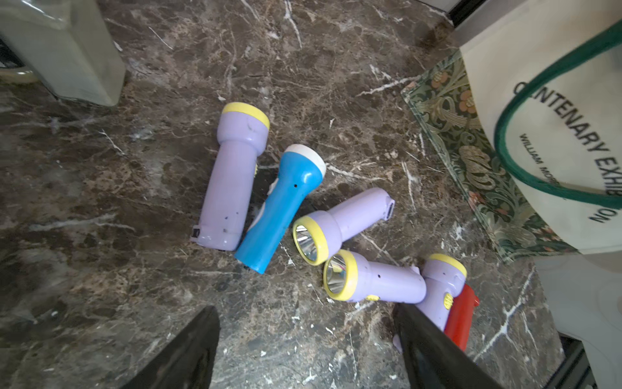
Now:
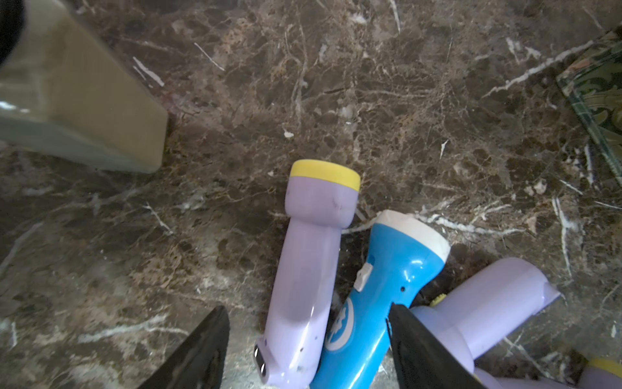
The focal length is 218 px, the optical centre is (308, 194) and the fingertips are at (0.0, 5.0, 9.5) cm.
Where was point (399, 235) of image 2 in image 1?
[297, 155]
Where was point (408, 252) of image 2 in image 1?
[302, 164]
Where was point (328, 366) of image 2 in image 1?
[246, 239]
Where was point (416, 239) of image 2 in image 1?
[307, 157]
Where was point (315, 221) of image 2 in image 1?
[240, 140]
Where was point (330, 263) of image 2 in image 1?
[249, 169]
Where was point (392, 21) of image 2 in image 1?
[296, 41]
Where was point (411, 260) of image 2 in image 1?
[303, 169]
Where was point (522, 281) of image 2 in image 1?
[374, 195]
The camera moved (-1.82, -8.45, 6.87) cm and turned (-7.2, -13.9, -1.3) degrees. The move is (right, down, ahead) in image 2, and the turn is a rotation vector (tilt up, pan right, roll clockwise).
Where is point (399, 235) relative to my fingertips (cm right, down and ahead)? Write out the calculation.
In image 1: (297, 155)
Lens distortion: small
Corrected for the turn = (297, 155) rotated by (7.2, 13.9, 1.3) degrees = (352, 125)
Parallax in y = 125 − 235 = -110 px
Pixels from centre = 125 − 194 = -69 px
Depth = (focal length × move down − pixels from centre × move ahead) ÷ parallax = (218 × (-8.45) − (-69) × 6.87) ÷ (-110) = (-1842.1 − (-474.03)) ÷ (-110) = -1368.07 ÷ (-110) = 12.4 cm
Right of the camera ≈ 5.3 cm
Down from the camera ≈ 2.2 cm
From the fingertips = (right, down, depth) − fingertips = (5.3, 2.2, 12.4) − (0.0, 5.0, 9.5) = (5.3, -2.8, 2.9) cm
Would closing now pinch that exact spot? no
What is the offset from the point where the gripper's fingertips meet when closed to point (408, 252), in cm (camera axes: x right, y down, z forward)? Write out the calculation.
In image 1: (302, 164)
Lens distortion: small
Corrected for the turn = (302, 164) rotated by (7.2, 13.9, 1.3) degrees = (357, 135)
Parallax in y = 135 − 252 = -117 px
Pixels from centre = 135 − 194 = -59 px
Depth = (focal length × move down − pixels from centre × move ahead) ÷ parallax = (218 × (-8.45) − (-59) × 6.87) ÷ (-117) = (-1842.1 − (-405.33)) ÷ (-117) = -1436.77 ÷ (-117) = 12.3 cm
Right of the camera ≈ 5.7 cm
Down from the camera ≈ 3.1 cm
From the fingertips = (right, down, depth) − fingertips = (5.7, 3.1, 12.3) − (0.0, 5.0, 9.5) = (5.7, -1.9, 2.8) cm
Would closing now pinch that exact spot? no
